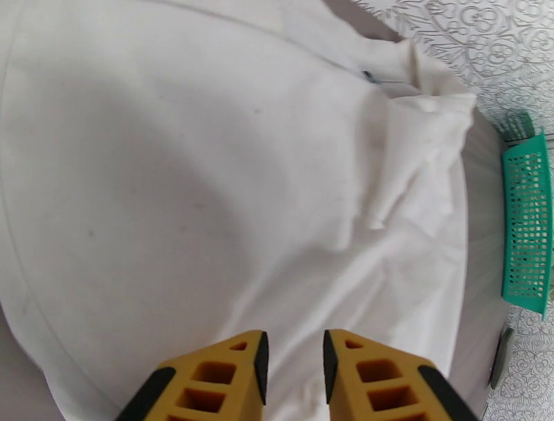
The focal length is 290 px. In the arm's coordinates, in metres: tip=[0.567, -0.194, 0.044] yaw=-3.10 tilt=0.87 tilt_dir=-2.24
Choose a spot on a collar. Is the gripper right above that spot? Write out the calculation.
Collar: at (367, 75)
Going straight down, the gripper lands at: (253, 331)
Offset right in the picture ≈ 0.079 m
Offset up in the picture ≈ 0.145 m
Picture right, in the arm's axes = (cos(yaw), sin(yaw)) = (cos(-3.10), sin(-3.10)) = (-0.999, -0.042)
Picture up, in the arm's axes = (-sin(yaw), cos(yaw)) = (0.042, -0.999)
Move = offset right × picture right + offset up × picture up = 0.079 × (-0.999, -0.042) + 0.145 × (0.042, -0.999) = (-0.073, -0.148) m
New position = tip + move = (0.567, -0.194) + (-0.073, -0.148) = (0.494, -0.342) m
Length of the move = √((-0.073)² + (-0.148)²) = 0.165 m
Lined up (within 0.02 m)? 0.165 ≥ 0.02, so no
